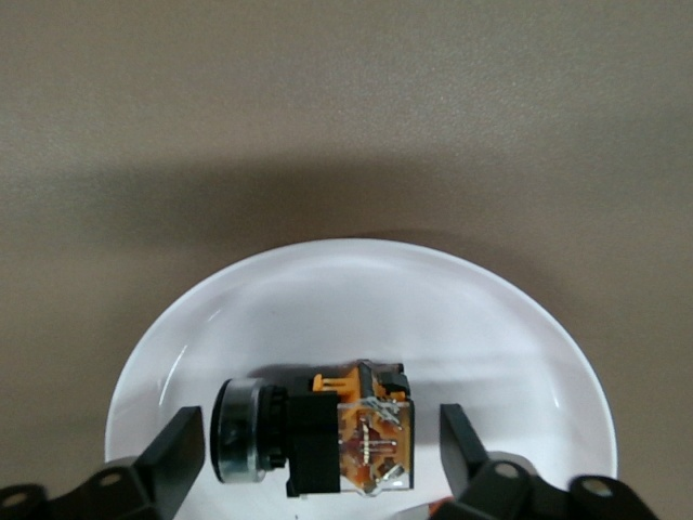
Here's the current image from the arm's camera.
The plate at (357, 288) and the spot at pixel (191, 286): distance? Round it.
0.06 m

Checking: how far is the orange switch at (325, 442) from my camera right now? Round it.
0.14 m

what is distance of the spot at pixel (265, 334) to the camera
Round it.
0.15 m

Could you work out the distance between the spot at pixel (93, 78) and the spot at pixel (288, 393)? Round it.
0.13 m

